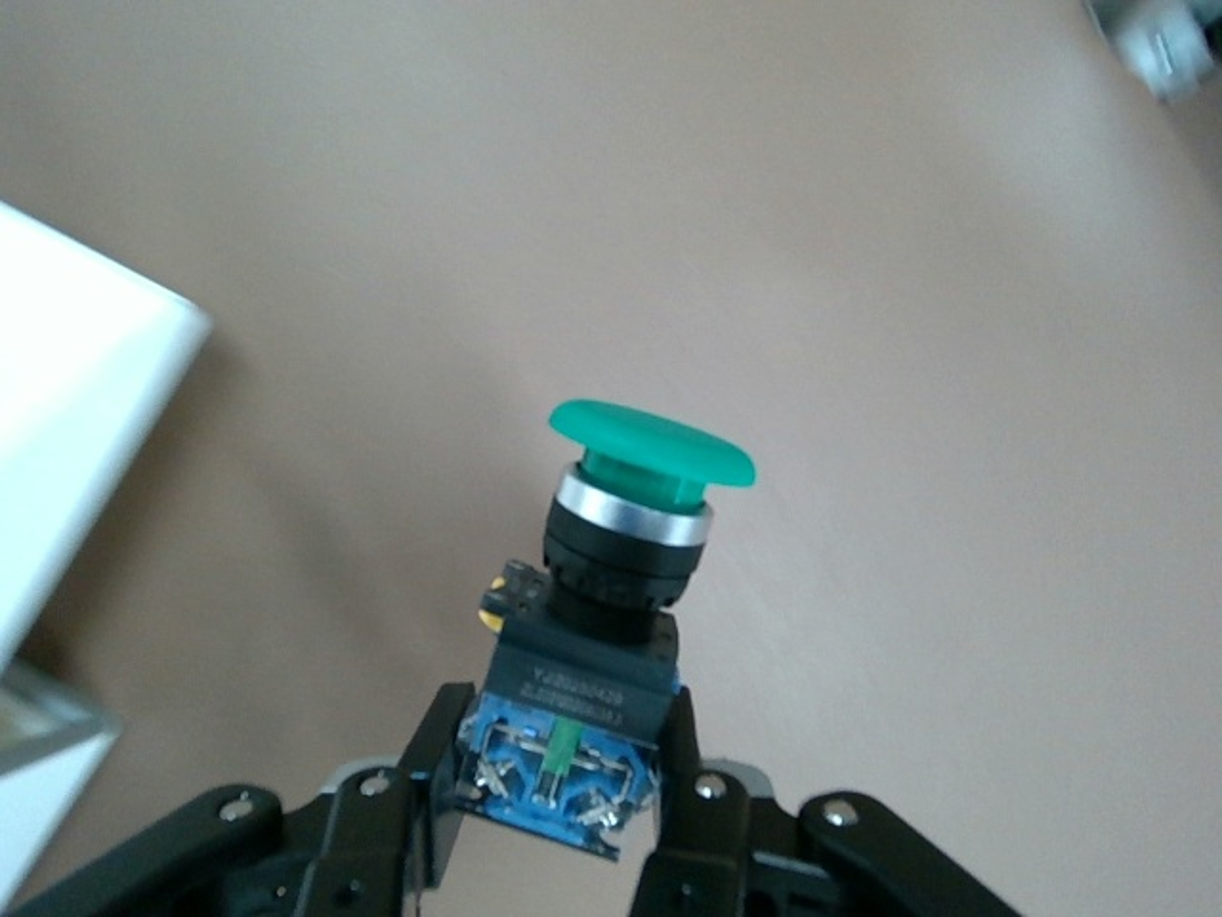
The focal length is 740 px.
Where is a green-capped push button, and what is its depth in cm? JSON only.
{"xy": [652, 459], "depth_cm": 12.5}
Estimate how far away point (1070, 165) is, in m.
0.35
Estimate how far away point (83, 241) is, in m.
0.34
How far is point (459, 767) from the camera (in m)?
0.14
